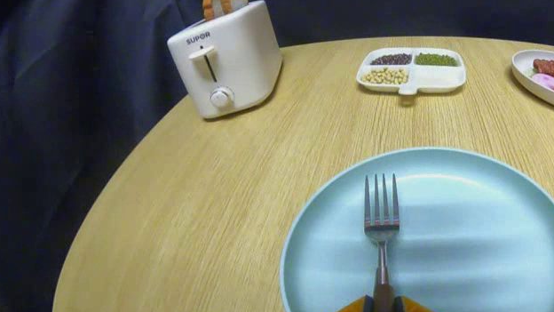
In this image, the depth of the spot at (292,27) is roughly 73.2cm.
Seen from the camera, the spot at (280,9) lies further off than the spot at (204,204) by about 40.4cm.
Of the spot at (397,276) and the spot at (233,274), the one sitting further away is the spot at (233,274).
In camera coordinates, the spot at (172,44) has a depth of 36.6cm.
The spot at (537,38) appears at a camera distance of 43.1cm.
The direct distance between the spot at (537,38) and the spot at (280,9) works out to 66.3cm.
